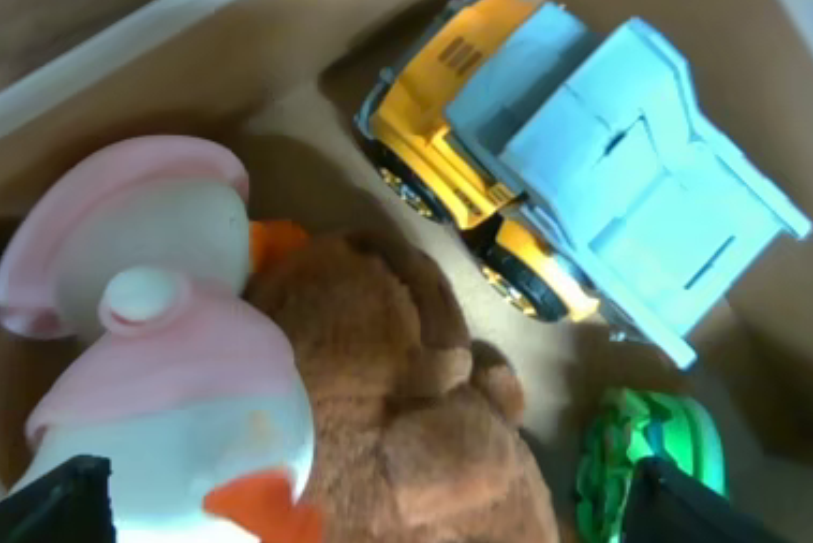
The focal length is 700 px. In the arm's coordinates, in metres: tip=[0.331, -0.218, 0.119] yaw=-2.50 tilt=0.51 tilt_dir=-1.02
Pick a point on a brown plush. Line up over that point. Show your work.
Brown plush: pixel (425, 483)
Where the gripper would land: (340, 415)
Offset right in the image ≈ 0.018 m
Offset up in the image ≈ -0.013 m
Image right, in the arm's axes = (cos(yaw), sin(yaw)) = (cos(-2.50), sin(-2.50)) = (-0.801, -0.598)
Image up, in the arm's axes = (-sin(yaw), cos(yaw)) = (0.598, -0.801)
Move = offset right × image right + offset up × image up = 0.018 × (-0.801, -0.598) + (-0.013) × (0.598, -0.801) = (-0.022, 0.000) m
Goal = tip + move = (0.331, -0.218) + (-0.022, 0.000) = (0.309, -0.218) m
Distance to move = √((-0.022)² + 0.000²) = 0.022 m
Already lined up (within 0.02 m)? 0.022 ≥ 0.02, so no
